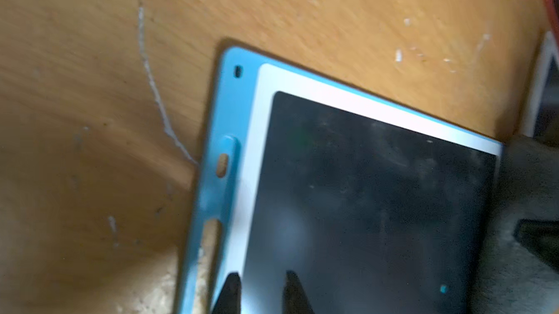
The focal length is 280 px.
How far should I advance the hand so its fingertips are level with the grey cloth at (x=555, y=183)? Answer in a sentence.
Depth-wise, along the approach, the grey cloth at (x=555, y=183) lies in front of the fingers by 9.3 centimetres.
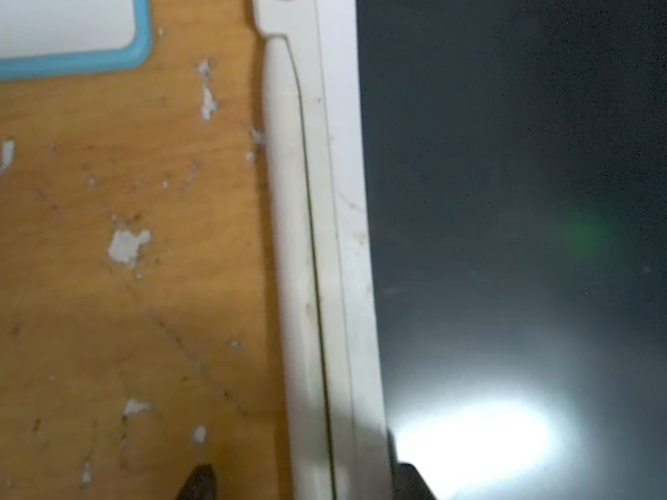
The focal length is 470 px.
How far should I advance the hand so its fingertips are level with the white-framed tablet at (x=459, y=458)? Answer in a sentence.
Depth-wise, along the approach, the white-framed tablet at (x=459, y=458) lies in front of the fingers by 0.5 centimetres.
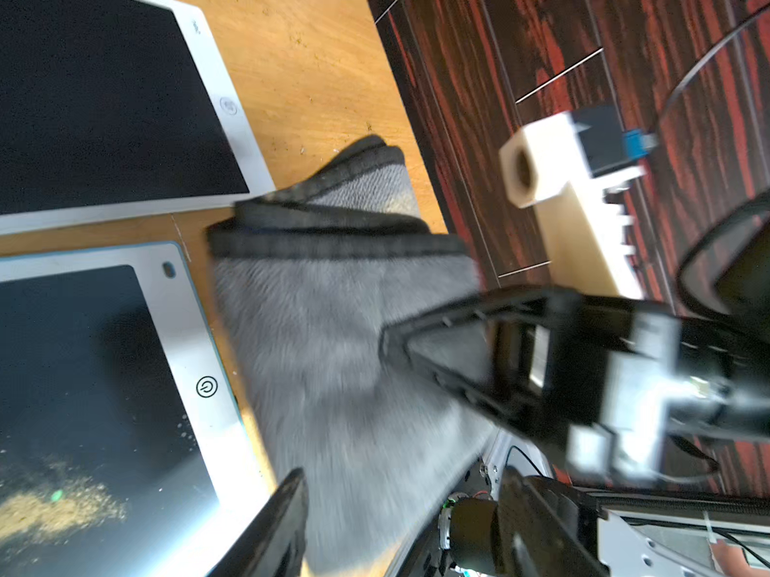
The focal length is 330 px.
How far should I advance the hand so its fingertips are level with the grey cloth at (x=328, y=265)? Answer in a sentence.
Depth-wise, along the approach, the grey cloth lies in front of the fingers by 6.7 centimetres.
